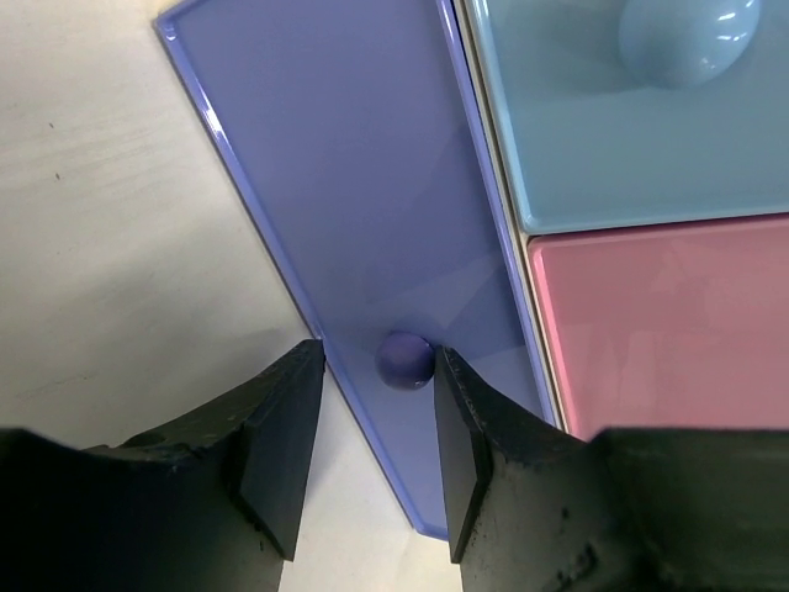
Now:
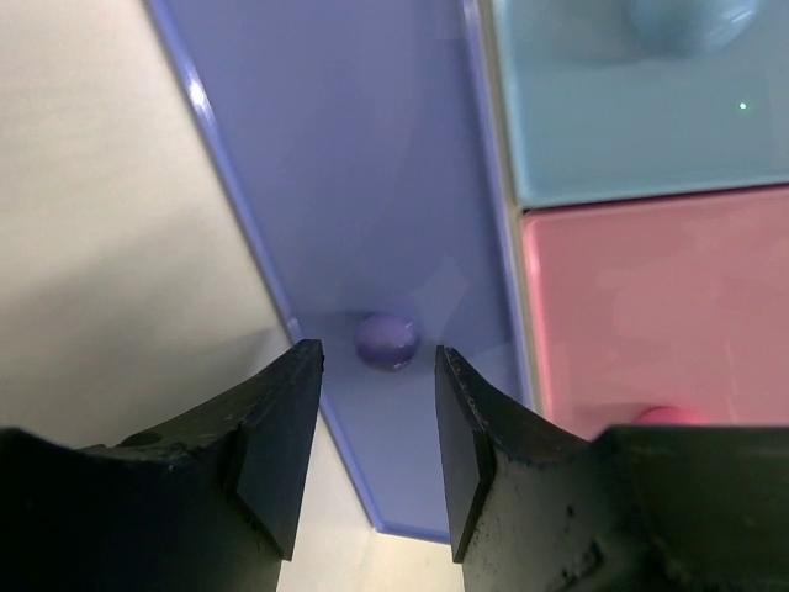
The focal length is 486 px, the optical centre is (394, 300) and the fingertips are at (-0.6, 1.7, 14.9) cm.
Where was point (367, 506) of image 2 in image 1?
[406, 508]
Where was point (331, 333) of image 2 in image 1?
[352, 343]
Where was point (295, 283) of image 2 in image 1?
[319, 295]
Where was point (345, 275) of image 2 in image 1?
[362, 286]
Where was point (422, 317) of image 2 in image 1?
[436, 328]
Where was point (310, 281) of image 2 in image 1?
[332, 294]
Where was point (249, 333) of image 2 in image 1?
[273, 337]
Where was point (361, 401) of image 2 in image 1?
[388, 408]
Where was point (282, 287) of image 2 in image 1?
[307, 298]
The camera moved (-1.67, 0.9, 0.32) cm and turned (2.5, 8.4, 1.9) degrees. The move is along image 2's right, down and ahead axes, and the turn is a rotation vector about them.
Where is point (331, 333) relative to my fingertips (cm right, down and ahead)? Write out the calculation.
Same point in image 1: (352, 343)
Lens distortion: small
With the camera's turn undone = (352, 343) rotated by (-2.5, -8.4, -1.9) degrees = (280, 368)
Parallax in x = 280 - 331 = -51 px
Pixels from centre = 280 - 394 = -114 px
Depth = (focal length * move right - pixels from centre * move ahead) / parallax = (486 * (-1.67) - (-114) * 0.32) / (-51) = (-811.62 - (-36.48)) / (-51) = -775.14 / (-51) = 15.2 cm
Right of the camera = (x - centre x) * depth / focal length = (331 - 394) * 15.2 / 486 = -2.0 cm
Down from the camera = (y - centre y) * depth / focal length = (333 - 300) * 15.2 / 486 = 1.0 cm
Offset = (right, down, depth) - fingertips = (-2.0, 1.0, 15.2) - (-0.6, 1.7, 14.9) = (-1.4, -0.7, 0.3) cm
Is that point where the fingertips would close? maybe
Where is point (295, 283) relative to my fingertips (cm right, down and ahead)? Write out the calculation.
Same point in image 1: (319, 295)
Lens distortion: small
With the camera's turn undone = (319, 295) rotated by (-2.5, -8.4, -1.9) degrees = (244, 320)
Parallax in x = 244 - 295 = -51 px
Pixels from centre = 244 - 394 = -150 px
Depth = (focal length * move right - pixels from centre * move ahead) / parallax = (486 * (-1.67) - (-150) * 0.32) / (-51) = (-811.62 - (-48)) / (-51) = -763.62 / (-51) = 15.0 cm
Right of the camera = (x - centre x) * depth / focal length = (295 - 394) * 15.0 / 486 = -3.1 cm
Down from the camera = (y - centre y) * depth / focal length = (283 - 300) * 15.0 / 486 = -0.5 cm
Offset = (right, down, depth) - fingertips = (-3.1, -0.5, 15.0) - (-0.6, 1.7, 14.9) = (-2.5, -2.2, 0.1) cm
Is that point where the fingertips would close? no
